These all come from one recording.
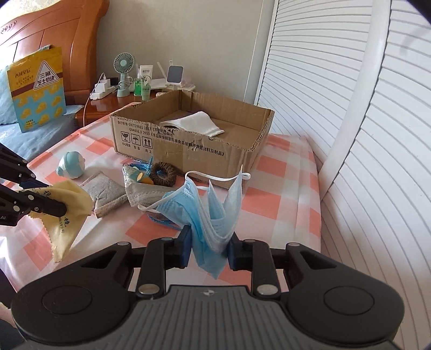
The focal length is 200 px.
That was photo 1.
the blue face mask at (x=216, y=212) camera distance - 12.1 centimetres
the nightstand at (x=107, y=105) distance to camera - 71.3 centimetres
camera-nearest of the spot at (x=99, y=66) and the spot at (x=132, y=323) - the spot at (x=132, y=323)
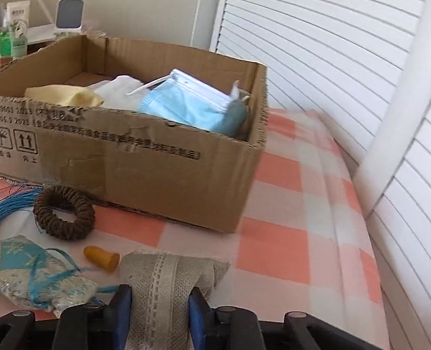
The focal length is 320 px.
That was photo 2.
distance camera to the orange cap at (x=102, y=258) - 18.5 centimetres
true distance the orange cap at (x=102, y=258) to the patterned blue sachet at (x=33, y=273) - 4.9 centimetres
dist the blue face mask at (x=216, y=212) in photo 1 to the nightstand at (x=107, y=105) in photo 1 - 80.6 centimetres
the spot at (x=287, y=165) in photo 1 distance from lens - 38.6 centimetres
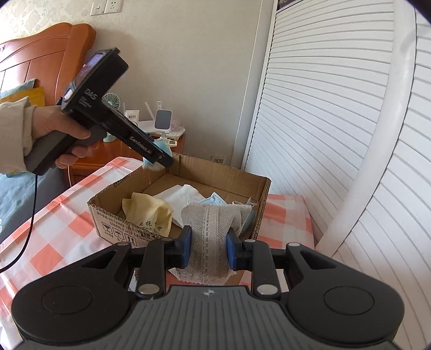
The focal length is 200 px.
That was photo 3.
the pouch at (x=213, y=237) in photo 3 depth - 12.5 centimetres
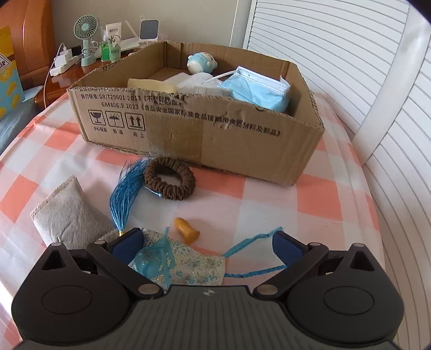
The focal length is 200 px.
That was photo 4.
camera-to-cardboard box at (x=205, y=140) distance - 17.4 centimetres
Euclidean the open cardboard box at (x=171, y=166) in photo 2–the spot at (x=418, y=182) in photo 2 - 25.6 centimetres
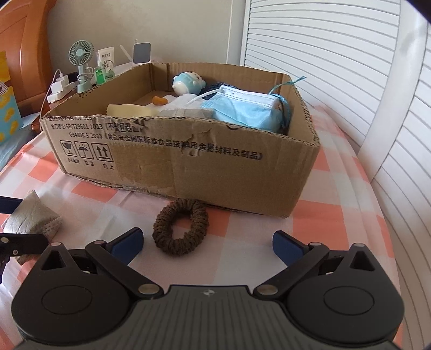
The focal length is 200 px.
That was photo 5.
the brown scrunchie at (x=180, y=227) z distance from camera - 16.0 centimetres
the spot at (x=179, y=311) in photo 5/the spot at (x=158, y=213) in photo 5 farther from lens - the spot at (x=158, y=213) in photo 5
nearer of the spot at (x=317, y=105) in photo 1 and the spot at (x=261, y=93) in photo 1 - the spot at (x=317, y=105) in photo 1
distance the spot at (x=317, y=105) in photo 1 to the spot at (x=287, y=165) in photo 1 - 23.5 centimetres
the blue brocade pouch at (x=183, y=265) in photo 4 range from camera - 13.4 centimetres
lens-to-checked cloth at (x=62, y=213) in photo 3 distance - 34.0 centimetres
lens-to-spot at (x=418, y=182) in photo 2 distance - 28.7 centimetres
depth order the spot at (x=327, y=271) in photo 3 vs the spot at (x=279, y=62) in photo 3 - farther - the spot at (x=279, y=62) in photo 3
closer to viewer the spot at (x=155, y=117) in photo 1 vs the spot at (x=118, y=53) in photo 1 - the spot at (x=155, y=117) in photo 1
